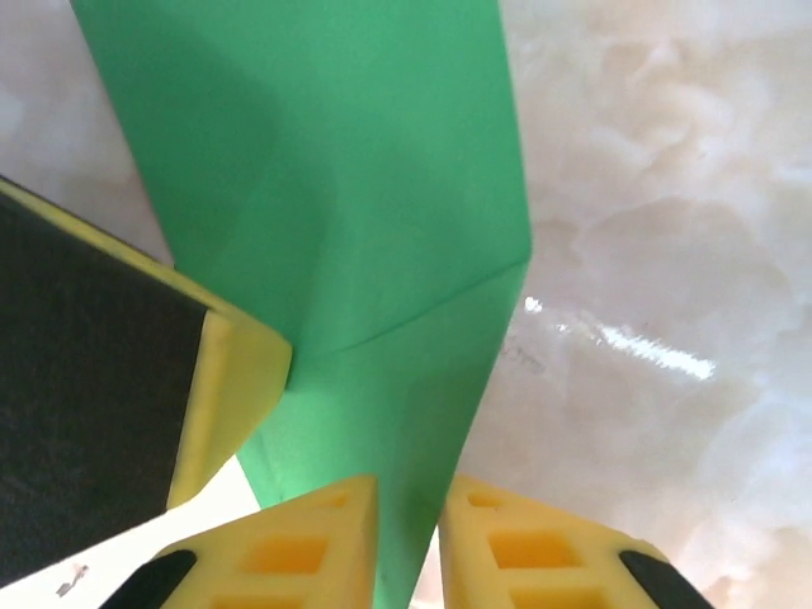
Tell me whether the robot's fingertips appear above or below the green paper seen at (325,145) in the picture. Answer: Below.
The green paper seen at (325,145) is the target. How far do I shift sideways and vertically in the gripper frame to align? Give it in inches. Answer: 0.7 in left, 2.2 in up.
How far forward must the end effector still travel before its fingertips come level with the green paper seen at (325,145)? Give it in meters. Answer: About 0.050 m.
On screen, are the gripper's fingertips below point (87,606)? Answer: No.
